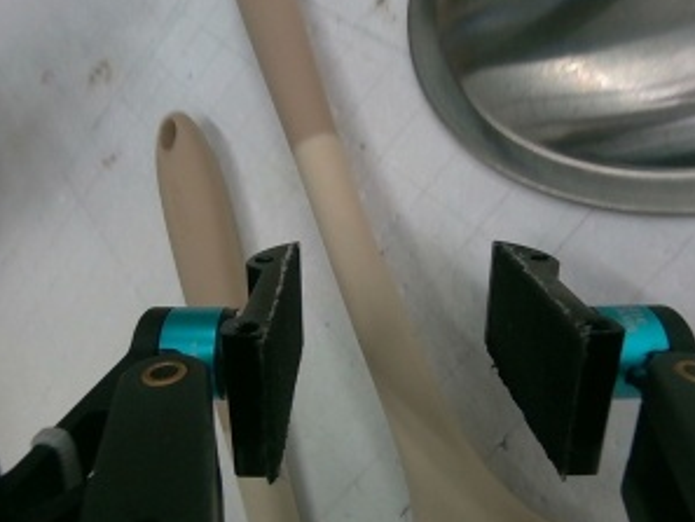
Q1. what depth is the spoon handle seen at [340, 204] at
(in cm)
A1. 14.1cm

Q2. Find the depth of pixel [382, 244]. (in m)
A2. 0.146m

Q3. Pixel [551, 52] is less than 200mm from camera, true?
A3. yes

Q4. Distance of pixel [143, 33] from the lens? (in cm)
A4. 23.9cm

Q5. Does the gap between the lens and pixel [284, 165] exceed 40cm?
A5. no

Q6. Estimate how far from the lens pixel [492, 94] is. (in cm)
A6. 13.6cm

